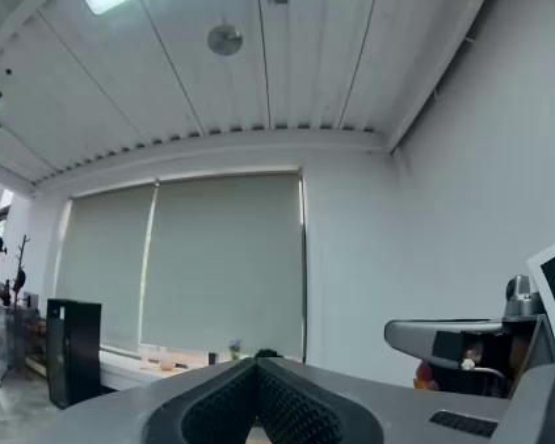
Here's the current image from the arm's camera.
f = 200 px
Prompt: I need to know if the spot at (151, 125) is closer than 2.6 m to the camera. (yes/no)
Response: yes

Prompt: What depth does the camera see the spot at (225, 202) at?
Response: 2.11 m

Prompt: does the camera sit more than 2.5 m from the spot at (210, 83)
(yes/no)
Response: no

